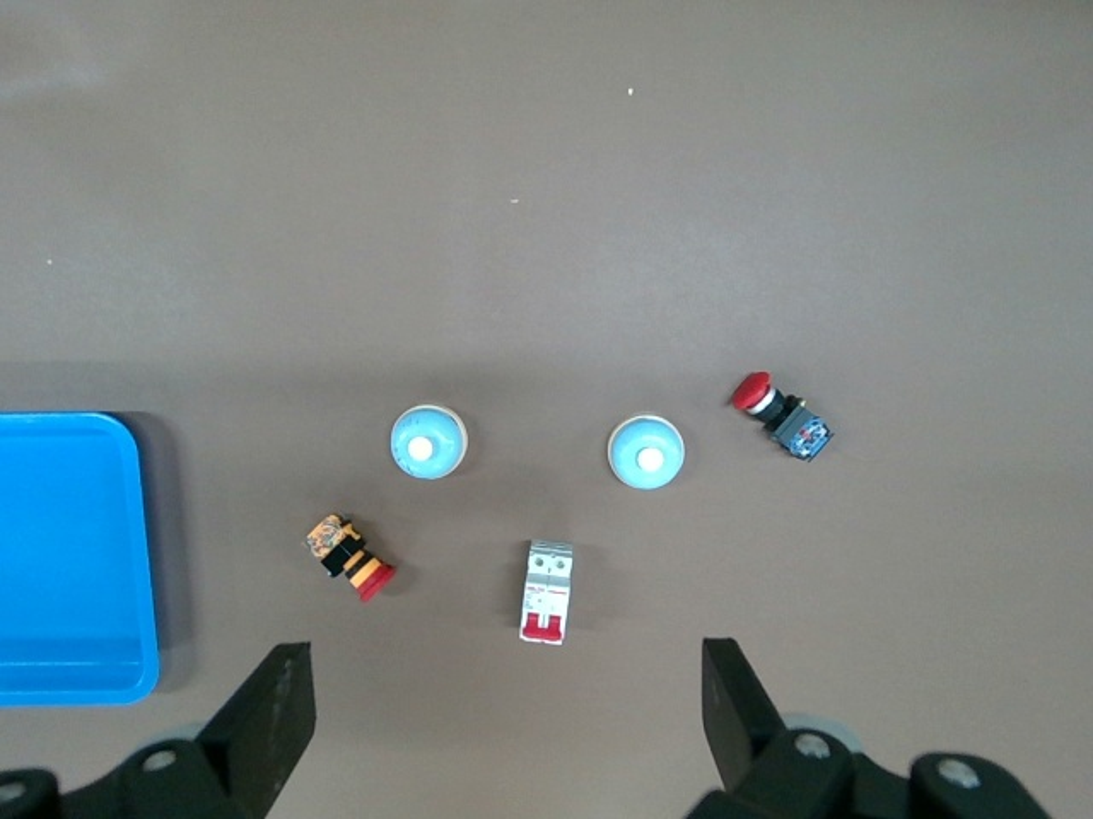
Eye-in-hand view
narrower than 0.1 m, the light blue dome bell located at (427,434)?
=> Yes
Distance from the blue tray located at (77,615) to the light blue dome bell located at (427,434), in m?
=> 0.385 m
